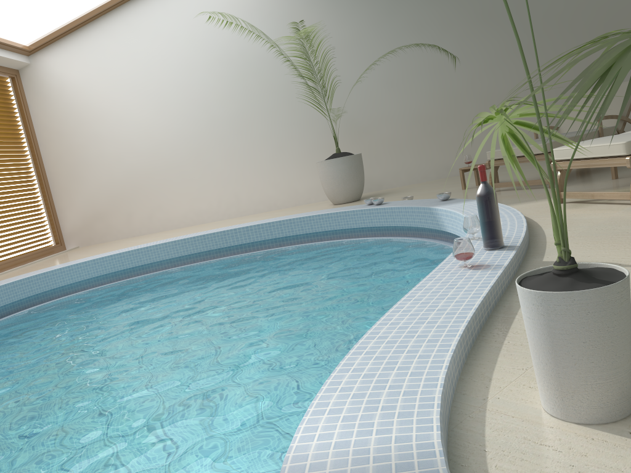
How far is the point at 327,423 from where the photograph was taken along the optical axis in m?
1.34

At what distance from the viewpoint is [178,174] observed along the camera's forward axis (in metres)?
8.90

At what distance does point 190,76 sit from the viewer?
864 cm

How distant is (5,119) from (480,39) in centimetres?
747

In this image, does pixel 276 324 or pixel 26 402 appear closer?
pixel 26 402

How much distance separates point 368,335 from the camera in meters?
1.90

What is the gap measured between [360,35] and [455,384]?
7635 mm

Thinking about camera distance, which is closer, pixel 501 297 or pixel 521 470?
pixel 521 470

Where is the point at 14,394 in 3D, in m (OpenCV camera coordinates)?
(-1.70, 0.89, 3.09)

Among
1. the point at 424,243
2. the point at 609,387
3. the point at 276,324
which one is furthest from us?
the point at 424,243

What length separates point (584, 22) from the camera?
8074 millimetres

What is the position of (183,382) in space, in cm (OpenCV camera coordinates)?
(-66, 74, 276)

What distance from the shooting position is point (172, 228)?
29.7 feet

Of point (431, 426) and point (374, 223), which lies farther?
point (374, 223)

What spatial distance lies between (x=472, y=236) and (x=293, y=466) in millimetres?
2351

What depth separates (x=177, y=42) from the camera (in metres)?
8.57

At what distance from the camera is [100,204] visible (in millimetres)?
9079

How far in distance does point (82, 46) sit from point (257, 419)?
827cm

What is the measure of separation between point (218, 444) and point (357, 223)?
13.5 feet

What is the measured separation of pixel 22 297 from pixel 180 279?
1.64 metres

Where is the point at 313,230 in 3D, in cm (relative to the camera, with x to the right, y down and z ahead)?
(-2, -7, 630)

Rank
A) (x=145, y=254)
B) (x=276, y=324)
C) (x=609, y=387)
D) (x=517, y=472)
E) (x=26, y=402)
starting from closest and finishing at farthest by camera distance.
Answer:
(x=517, y=472)
(x=609, y=387)
(x=26, y=402)
(x=276, y=324)
(x=145, y=254)

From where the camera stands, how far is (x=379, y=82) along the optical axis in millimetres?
8429
